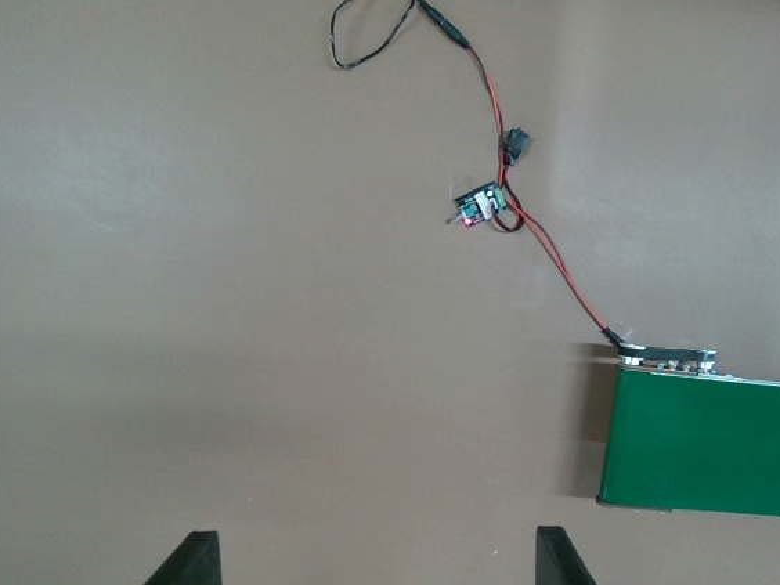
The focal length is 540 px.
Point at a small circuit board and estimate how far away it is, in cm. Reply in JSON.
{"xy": [486, 201], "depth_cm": 59.3}
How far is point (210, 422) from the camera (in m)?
0.62
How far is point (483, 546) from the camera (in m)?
0.66
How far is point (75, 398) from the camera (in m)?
0.61
